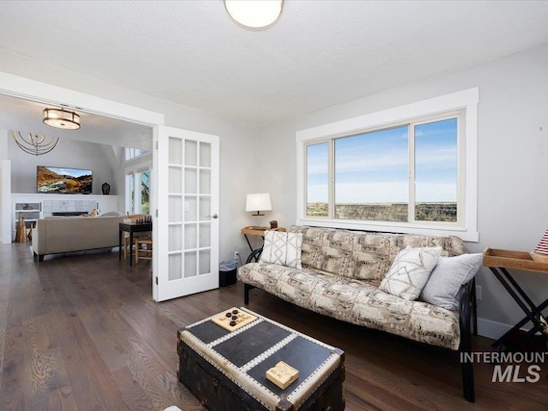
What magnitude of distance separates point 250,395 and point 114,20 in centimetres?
240

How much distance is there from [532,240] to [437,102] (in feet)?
4.66

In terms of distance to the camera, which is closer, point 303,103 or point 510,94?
point 510,94

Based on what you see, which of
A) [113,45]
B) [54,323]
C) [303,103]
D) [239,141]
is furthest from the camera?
[239,141]

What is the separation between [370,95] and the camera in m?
2.86

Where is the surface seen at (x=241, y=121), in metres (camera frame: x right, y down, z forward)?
(-0.50, -1.27, 3.75)

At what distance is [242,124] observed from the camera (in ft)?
12.7

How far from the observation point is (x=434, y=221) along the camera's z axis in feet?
8.34

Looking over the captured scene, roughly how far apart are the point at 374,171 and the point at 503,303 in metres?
1.68

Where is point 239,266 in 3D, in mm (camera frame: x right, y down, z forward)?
(-550, 950, 3883)

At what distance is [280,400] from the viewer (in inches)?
39.5

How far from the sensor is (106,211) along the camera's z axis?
32.3 feet

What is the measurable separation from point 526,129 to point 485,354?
5.98 ft

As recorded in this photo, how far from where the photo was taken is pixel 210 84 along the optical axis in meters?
2.59

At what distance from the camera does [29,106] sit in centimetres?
298

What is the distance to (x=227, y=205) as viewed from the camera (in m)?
3.71

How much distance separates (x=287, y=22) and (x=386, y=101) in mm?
1552

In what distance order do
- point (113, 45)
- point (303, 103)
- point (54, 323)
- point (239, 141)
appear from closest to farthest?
1. point (113, 45)
2. point (54, 323)
3. point (303, 103)
4. point (239, 141)

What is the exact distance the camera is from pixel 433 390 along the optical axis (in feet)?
5.11

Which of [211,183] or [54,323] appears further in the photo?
[211,183]

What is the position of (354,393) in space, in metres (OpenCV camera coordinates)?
(0.50, 1.15, 1.53)

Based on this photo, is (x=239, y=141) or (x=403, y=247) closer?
(x=403, y=247)

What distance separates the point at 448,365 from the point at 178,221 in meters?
2.95
